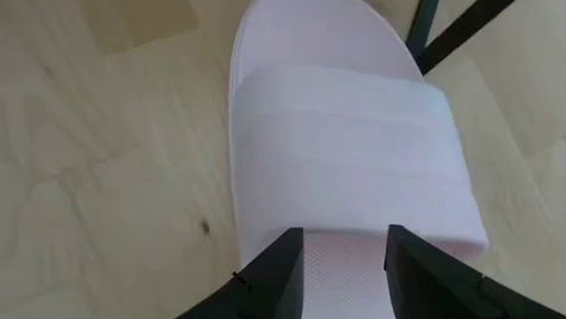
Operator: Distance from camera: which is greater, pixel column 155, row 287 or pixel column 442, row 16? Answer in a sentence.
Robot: Of pixel column 155, row 287 and pixel column 442, row 16, the one with the larger depth is pixel column 442, row 16.
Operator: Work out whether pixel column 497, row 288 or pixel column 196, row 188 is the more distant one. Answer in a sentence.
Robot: Between pixel column 196, row 188 and pixel column 497, row 288, the one that lies farther from the camera is pixel column 196, row 188.
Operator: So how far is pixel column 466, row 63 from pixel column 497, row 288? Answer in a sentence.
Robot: The 3D distance between pixel column 466, row 63 and pixel column 497, row 288 comes to 17.8 cm.
